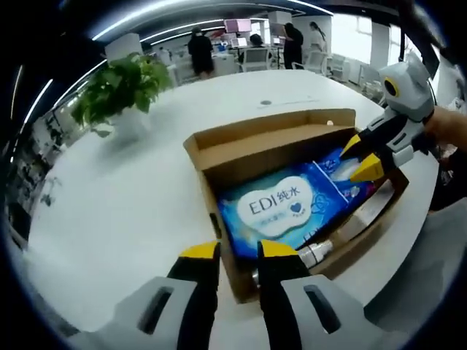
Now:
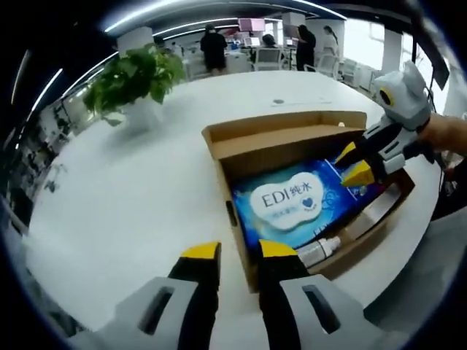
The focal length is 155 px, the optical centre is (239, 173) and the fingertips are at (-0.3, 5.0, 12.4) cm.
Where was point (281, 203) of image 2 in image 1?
[268, 209]
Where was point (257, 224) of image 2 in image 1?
[246, 233]
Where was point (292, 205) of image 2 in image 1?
[280, 211]
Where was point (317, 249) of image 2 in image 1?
[307, 255]
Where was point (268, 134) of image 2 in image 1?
[255, 138]
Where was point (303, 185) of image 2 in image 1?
[290, 190]
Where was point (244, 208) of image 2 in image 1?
[231, 217]
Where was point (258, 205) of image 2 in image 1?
[245, 213]
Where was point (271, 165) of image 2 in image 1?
[258, 170]
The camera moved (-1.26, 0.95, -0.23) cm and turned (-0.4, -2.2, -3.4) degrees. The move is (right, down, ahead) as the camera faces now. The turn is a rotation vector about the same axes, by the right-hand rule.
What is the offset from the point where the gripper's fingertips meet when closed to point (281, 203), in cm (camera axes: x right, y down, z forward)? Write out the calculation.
In image 1: (268, 209)
Lens distortion: small
With the camera's turn undone = (268, 209) rotated by (0.4, 2.2, 3.4) degrees = (272, 210)
Disparity in x = 272 - 281 = -9 px, too small to triangulate
Depth by eye ≈ 20.0 cm
Right of the camera ≈ 5.7 cm
Down from the camera ≈ 4.0 cm
Offset = (right, down, depth) - fingertips = (5.7, 4.0, 20.0) - (-0.3, 5.0, 12.4) = (6.0, -1.0, 7.6) cm
Is that point where the fingertips would close? no
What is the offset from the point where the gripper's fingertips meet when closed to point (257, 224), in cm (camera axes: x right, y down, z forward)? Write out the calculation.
In image 1: (246, 233)
Lens distortion: small
With the camera's turn undone = (246, 233) rotated by (0.4, 2.2, 3.4) degrees = (248, 232)
Disparity in x = 248 - 257 = -9 px, too small to triangulate
Depth by eye ≈ 18.7 cm
Right of the camera ≈ 2.4 cm
Down from the camera ≈ 6.5 cm
Offset = (right, down, depth) - fingertips = (2.4, 6.5, 18.7) - (-0.3, 5.0, 12.4) = (2.7, 1.5, 6.3) cm
Is that point where the fingertips would close? no
